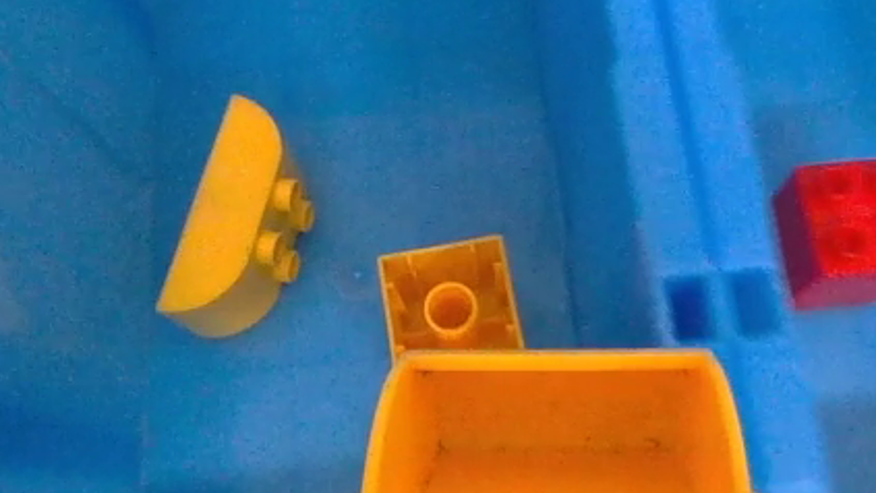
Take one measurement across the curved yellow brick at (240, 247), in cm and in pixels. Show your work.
True span ≈ 6.1 cm
Endpoints: (209, 336), (281, 133)
Apparent span = √((281 − 209)² + (336 − 133)²) = 215 px
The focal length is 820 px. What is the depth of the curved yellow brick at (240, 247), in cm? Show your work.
Distance = focal length × true span / apparent span = 820 × 6.1 / 215 = 23.3 cm
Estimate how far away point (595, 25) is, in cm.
16.9
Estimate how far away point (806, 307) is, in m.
0.243
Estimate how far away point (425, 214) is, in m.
0.253
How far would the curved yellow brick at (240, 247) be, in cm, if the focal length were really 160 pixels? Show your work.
Distance = focal length × true span / apparent span = 160 × 6.1 / 215 = 4.5 cm
